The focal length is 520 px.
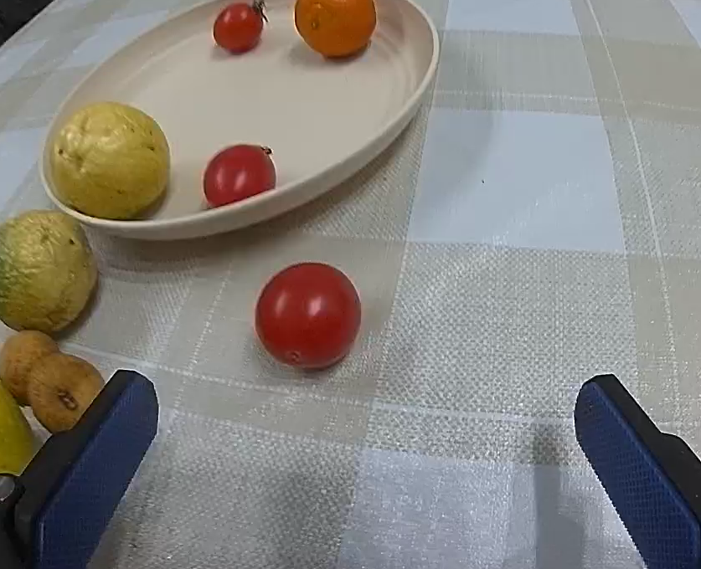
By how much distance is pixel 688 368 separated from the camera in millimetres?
128

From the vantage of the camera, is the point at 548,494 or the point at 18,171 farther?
the point at 18,171

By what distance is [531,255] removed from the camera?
0.163m

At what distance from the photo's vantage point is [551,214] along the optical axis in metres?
0.171

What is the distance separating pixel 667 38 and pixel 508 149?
0.148 m

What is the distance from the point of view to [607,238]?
0.160m

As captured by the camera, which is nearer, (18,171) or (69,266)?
(69,266)

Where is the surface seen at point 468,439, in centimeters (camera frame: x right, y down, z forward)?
(3.2, 4.2, 13.2)

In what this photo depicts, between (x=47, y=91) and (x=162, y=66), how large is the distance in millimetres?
122

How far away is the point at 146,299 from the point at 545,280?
14.0 cm

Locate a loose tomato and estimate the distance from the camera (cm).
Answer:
[308, 315], 13.6 cm

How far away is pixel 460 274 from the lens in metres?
0.163

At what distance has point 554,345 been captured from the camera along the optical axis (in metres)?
0.143

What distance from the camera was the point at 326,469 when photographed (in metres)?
0.135

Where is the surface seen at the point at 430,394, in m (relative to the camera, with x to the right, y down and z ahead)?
(0.022, 0.031, 0.142)

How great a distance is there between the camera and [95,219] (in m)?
0.169

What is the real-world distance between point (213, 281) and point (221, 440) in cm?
6.1

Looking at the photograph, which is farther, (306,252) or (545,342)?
(306,252)
